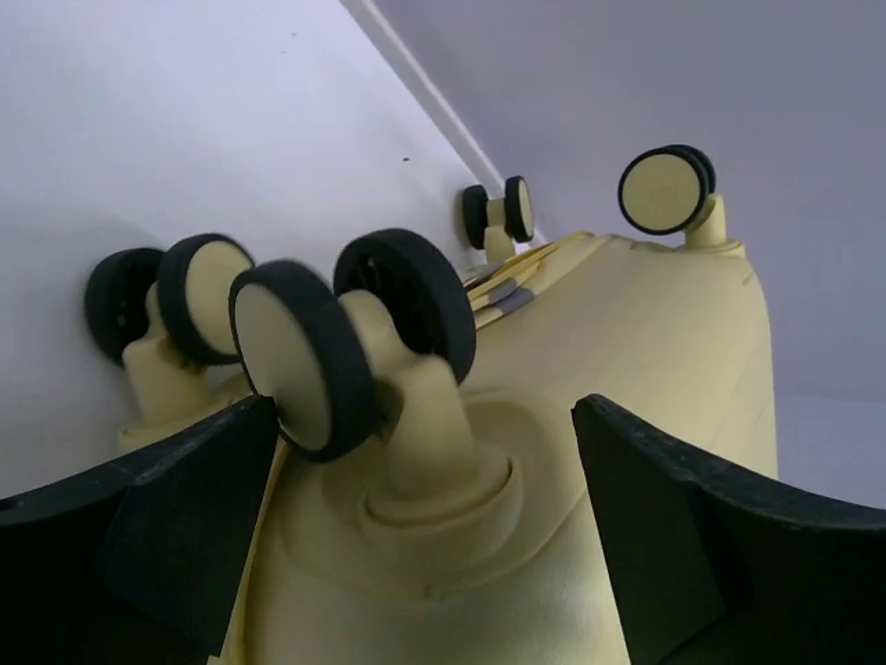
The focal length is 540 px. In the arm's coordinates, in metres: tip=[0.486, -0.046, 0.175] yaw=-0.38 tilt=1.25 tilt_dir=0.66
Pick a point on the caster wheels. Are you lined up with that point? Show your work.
Caster wheels: pixel (312, 353)
Going straight down, the gripper lands at: (197, 384)
Error right in the image ≈ -0.035 m (measured parallel to the ground, though from here the point appears right of the landing spot)
Error up in the image ≈ 0.010 m
Image right, in the arm's axes = (cos(yaw), sin(yaw)) = (cos(-0.38), sin(-0.38)) = (0.929, -0.371)
Image up, in the arm's axes = (-sin(yaw), cos(yaw)) = (0.371, 0.929)
Move = error right × image right + error up × image up = -0.035 × (0.929, -0.371) + 0.010 × (0.371, 0.929) = (-0.029, 0.022) m
New position = tip + move = (0.486, -0.046) + (-0.029, 0.022) = (0.457, -0.024) m
Distance to move = √((-0.029)² + 0.022²) = 0.036 m
Lined up (within 0.02 m)? 0.036 ≥ 0.02, so no
